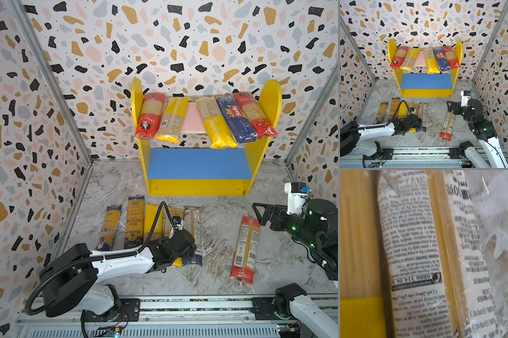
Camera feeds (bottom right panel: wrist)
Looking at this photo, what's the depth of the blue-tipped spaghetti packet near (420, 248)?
It's roughly 134 mm from the lens.

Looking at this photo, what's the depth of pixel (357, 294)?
It's roughly 123 mm from the lens.

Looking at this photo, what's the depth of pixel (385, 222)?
It's roughly 138 mm from the lens.

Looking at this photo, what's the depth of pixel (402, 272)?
It's roughly 129 mm from the lens.

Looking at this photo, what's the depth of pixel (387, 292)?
It's roughly 137 mm from the lens.

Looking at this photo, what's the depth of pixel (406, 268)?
It's roughly 130 mm from the lens.

